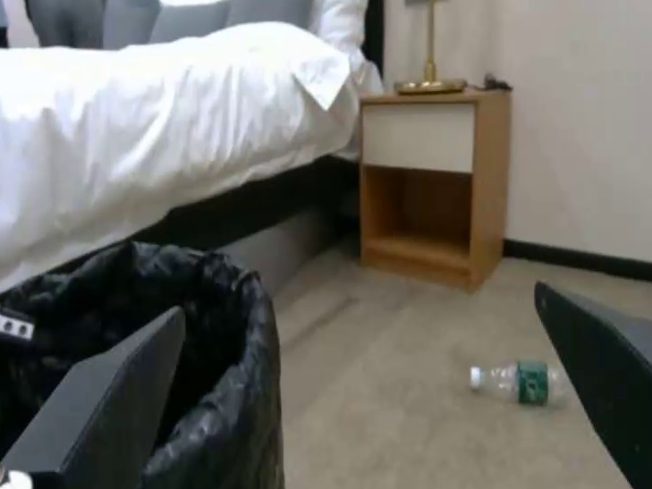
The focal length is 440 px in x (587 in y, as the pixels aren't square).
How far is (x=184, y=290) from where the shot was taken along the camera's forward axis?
0.38 m

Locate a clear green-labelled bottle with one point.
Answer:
(522,381)

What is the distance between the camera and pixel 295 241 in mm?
1470

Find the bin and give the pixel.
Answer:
[211,442]

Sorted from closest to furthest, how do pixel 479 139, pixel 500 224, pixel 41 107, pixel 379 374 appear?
1. pixel 41 107
2. pixel 379 374
3. pixel 479 139
4. pixel 500 224

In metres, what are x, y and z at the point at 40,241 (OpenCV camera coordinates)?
(-0.471, -0.003, 0.722)

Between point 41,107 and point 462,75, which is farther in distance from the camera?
point 462,75

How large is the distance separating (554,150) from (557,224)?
182 millimetres

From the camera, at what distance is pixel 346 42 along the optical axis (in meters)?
1.55

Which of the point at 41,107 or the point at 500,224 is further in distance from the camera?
the point at 500,224

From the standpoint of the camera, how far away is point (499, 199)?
1.45 metres

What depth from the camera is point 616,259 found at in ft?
4.43

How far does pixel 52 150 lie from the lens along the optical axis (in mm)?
724

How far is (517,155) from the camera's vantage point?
1.48 meters

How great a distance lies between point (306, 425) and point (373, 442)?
139 millimetres

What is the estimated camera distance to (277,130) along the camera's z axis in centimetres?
115.3

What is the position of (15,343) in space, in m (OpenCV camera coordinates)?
(-0.250, 0.060, 0.350)

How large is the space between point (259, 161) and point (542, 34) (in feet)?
3.07

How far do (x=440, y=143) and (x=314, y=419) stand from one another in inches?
28.58
